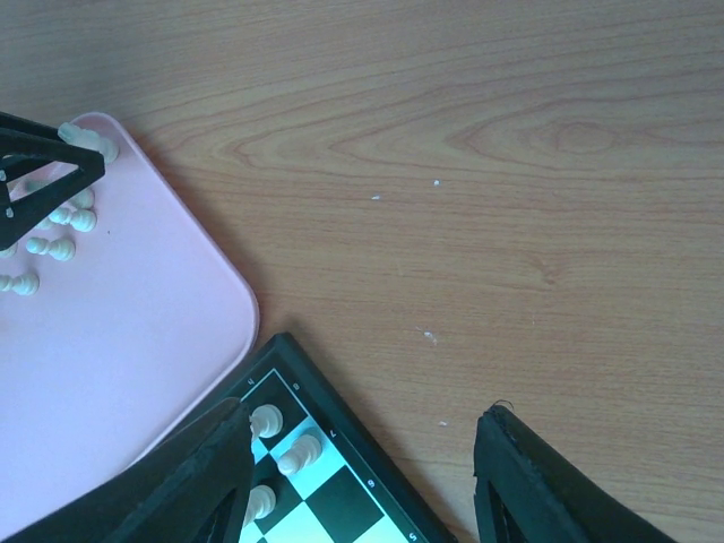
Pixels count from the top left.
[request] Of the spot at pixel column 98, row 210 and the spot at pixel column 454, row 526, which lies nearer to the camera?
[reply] The spot at pixel column 454, row 526.
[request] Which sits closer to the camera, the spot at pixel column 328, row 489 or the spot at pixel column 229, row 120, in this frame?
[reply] The spot at pixel column 328, row 489.
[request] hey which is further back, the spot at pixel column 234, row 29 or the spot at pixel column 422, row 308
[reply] The spot at pixel column 234, row 29.
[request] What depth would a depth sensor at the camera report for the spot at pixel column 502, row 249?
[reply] 235 mm.
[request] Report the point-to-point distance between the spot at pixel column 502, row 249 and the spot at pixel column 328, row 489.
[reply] 157 mm.
